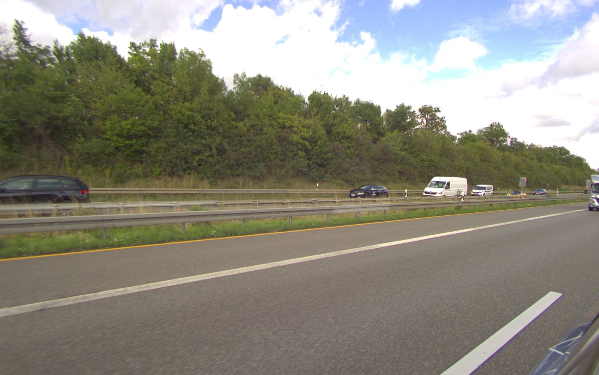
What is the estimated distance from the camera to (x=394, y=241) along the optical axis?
8911 mm

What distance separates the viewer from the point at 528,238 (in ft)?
31.8

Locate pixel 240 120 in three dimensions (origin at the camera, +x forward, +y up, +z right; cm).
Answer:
(3418, 679, -622)

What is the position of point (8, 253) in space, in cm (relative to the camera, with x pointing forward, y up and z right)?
(662, -129, -592)

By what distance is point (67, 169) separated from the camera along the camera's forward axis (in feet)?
70.2

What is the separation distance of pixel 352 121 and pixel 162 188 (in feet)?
86.3

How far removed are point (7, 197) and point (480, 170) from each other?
6710 centimetres

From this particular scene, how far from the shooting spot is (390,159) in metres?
45.7

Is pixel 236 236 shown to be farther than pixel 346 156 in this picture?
No

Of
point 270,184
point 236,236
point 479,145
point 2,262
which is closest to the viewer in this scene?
point 2,262

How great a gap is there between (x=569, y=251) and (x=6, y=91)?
27.8m

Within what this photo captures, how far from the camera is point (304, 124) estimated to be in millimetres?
36280

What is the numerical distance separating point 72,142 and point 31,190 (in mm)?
12147

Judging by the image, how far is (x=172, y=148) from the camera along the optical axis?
24.6m

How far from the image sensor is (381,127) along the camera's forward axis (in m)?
51.3

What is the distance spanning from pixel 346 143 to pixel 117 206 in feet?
102

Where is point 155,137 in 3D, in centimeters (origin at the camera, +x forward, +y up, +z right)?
(2587, 381, -1147)

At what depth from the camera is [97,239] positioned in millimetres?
7893

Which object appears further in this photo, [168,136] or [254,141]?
[254,141]

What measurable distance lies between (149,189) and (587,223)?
23426 mm

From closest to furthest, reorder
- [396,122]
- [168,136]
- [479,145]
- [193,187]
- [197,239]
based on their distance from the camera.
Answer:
[197,239] < [193,187] < [168,136] < [396,122] < [479,145]

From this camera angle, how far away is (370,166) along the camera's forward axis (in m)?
41.7
